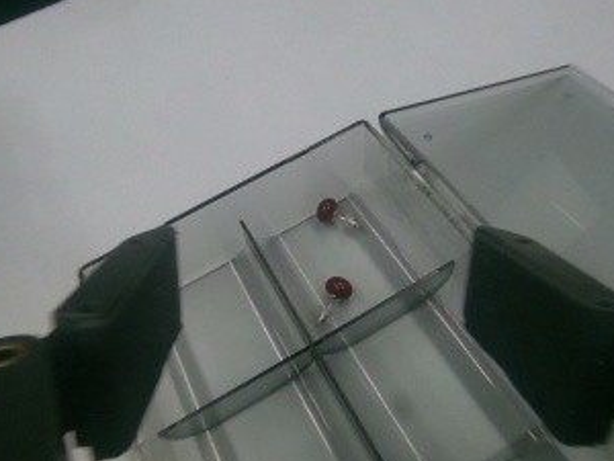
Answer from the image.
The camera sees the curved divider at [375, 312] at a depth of 159 millimetres.
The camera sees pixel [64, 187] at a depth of 238 millimetres.
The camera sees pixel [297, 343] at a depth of 179 millimetres.
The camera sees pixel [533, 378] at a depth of 80 millimetres.
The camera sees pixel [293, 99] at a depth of 253 millimetres.
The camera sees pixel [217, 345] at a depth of 184 millimetres.
